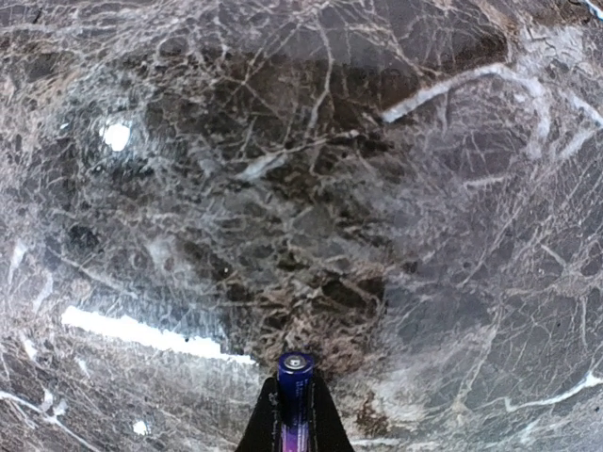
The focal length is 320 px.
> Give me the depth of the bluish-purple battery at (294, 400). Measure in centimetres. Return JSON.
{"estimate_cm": 8.6}
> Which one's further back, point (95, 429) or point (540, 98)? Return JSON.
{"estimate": "point (95, 429)"}
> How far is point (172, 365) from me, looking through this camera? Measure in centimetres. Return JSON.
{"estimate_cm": 9.8}
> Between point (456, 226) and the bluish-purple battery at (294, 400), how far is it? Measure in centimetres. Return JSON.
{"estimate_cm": 6.9}
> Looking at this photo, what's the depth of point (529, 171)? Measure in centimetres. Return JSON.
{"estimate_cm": 7.9}
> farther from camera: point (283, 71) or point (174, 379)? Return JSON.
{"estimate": "point (174, 379)"}
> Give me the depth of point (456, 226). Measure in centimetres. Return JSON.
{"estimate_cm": 8.4}
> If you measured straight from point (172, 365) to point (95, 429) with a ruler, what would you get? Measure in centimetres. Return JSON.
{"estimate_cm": 7.2}
